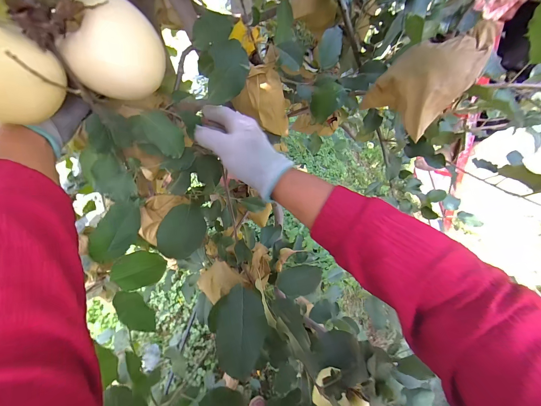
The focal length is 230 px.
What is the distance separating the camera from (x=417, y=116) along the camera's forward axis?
264 mm

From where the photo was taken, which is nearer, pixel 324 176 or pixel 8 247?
pixel 8 247

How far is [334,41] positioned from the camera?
15.27 inches

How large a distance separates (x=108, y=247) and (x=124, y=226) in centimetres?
3.1

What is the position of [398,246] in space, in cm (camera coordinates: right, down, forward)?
(12.8, 4.4, 23.2)

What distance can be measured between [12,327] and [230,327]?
188 millimetres

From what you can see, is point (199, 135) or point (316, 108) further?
point (316, 108)

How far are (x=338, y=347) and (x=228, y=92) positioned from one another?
0.35 metres

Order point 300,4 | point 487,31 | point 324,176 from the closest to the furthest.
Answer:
point 487,31, point 300,4, point 324,176

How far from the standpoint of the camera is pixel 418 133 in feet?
0.88

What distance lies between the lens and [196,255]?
1.672ft

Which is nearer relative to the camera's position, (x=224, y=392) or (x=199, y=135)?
(x=199, y=135)

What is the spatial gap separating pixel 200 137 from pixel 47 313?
0.696 feet

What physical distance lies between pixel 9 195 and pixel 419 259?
14.47 inches

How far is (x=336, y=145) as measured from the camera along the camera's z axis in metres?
2.27

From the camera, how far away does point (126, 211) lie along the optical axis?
295 millimetres

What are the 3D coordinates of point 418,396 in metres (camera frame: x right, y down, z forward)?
(0.226, 0.295, 0.354)

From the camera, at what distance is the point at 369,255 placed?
0.24 meters

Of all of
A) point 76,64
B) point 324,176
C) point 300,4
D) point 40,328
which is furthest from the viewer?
point 324,176

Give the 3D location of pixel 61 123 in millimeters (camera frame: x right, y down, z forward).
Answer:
(-234, -88, 259)

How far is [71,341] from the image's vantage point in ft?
0.60

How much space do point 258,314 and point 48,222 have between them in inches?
9.31

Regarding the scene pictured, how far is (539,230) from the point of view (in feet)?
5.48
